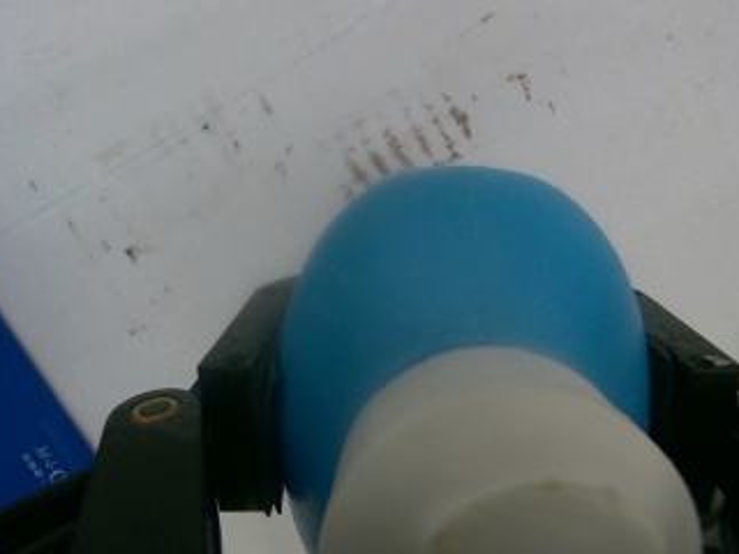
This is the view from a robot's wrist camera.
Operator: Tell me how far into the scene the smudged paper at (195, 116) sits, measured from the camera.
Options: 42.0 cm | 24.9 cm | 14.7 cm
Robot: 24.9 cm
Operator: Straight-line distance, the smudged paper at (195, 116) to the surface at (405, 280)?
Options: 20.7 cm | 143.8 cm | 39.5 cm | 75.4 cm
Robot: 20.7 cm
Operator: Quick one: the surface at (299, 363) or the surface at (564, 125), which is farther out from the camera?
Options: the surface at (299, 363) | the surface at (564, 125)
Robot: the surface at (564, 125)
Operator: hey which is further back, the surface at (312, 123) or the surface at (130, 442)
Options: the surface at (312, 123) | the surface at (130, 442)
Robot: the surface at (312, 123)
